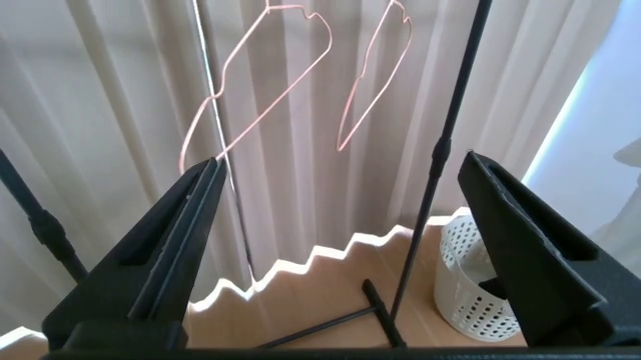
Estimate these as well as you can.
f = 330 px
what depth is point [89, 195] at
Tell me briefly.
Roughly 0.881 meters.
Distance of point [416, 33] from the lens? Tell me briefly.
Depth: 0.932 meters.
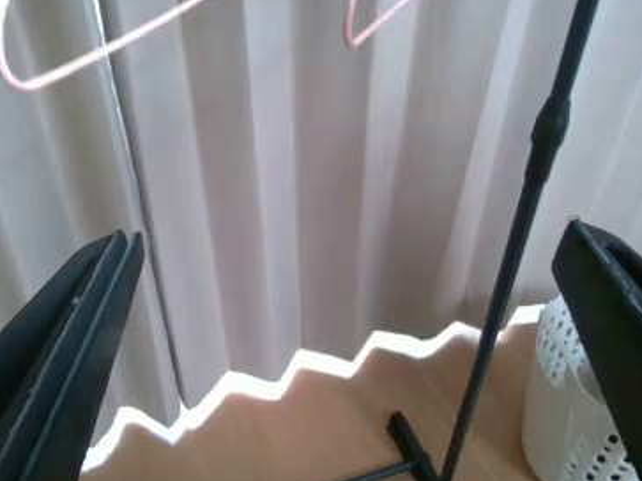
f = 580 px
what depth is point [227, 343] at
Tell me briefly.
Roughly 1.232 meters.
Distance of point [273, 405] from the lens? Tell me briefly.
Depth: 1.297 meters.
